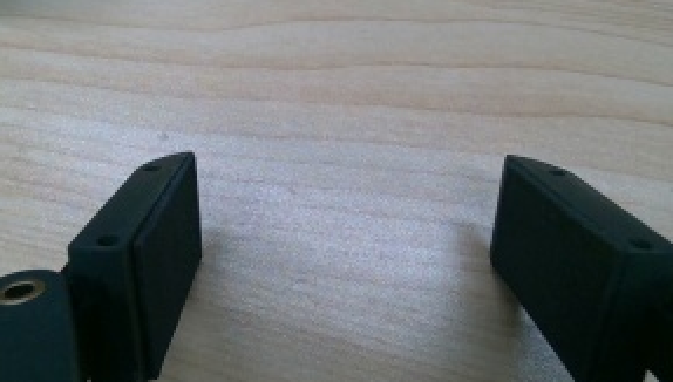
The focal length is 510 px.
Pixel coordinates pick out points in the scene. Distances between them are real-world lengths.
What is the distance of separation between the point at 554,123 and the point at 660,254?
6.6 cm

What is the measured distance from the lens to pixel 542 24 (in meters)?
0.140

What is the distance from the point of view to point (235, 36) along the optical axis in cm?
13.2

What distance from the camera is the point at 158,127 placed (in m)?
0.118

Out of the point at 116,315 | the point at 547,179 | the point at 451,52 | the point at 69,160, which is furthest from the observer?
the point at 451,52

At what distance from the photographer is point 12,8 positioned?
5.19 inches

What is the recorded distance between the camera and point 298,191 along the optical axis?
0.113 meters

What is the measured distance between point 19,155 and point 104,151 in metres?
0.019

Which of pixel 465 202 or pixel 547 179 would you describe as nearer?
pixel 547 179

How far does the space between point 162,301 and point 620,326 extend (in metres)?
0.062

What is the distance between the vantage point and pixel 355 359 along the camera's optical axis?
0.097 meters

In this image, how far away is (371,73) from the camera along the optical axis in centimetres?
12.9

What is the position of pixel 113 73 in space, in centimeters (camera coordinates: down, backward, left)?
(-3.0, -12.4, 5.6)

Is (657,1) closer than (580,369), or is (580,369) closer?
(580,369)

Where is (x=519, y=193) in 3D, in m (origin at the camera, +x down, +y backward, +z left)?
(0.000, -0.088, -0.031)

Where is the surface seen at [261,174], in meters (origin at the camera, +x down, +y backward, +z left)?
(-0.004, -0.114, 0.017)

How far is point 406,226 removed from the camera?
0.362 feet

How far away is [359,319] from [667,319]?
0.051 m

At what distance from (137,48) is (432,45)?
0.077m

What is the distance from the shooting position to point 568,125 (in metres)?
0.125

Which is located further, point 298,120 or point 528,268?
point 298,120

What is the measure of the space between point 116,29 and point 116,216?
0.270 ft

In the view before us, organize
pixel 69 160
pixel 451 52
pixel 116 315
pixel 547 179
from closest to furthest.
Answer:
pixel 116 315
pixel 547 179
pixel 69 160
pixel 451 52
